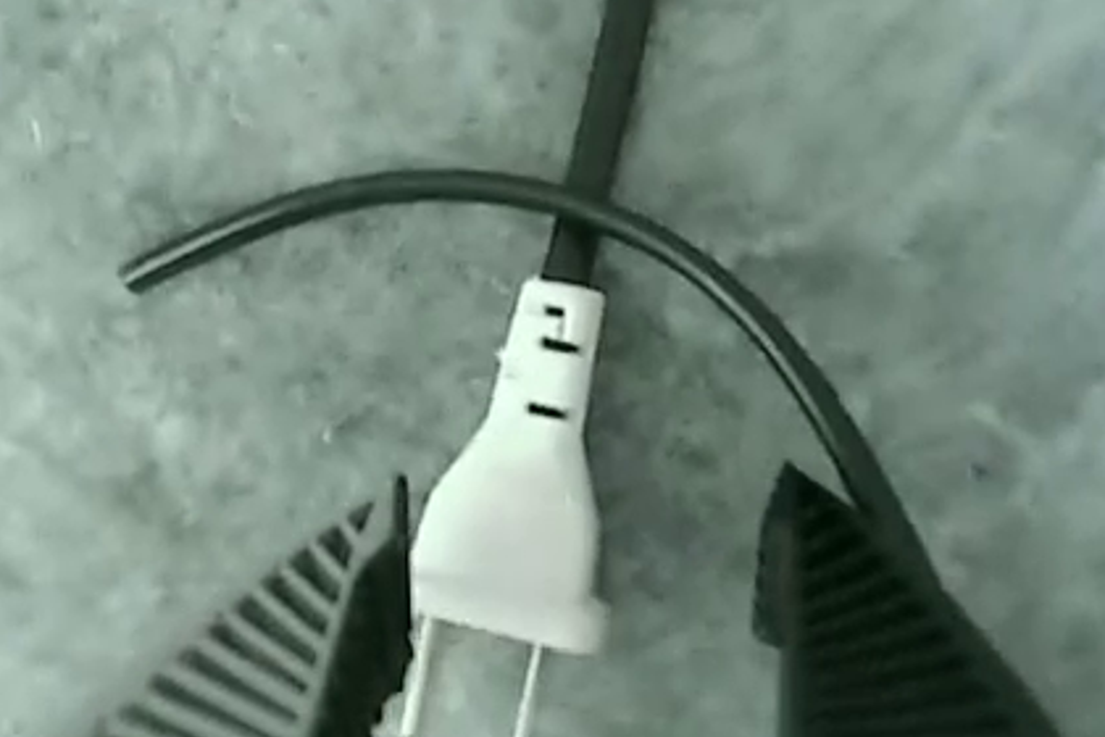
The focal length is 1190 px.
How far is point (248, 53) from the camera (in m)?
0.137
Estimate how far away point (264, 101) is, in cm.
13.7
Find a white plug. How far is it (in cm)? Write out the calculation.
Pixel: (506, 538)
Opposite edges: (424, 518), (597, 529)
Apparent span = √((597 − 424)² + (529 − 518)²) = 173 px
Actual span ≈ 1.9 cm
Distance from the camera = focal length × actual span ÷ apparent span = 1190 × 1.9 ÷ 173 = 13.1 cm
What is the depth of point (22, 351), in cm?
14.2
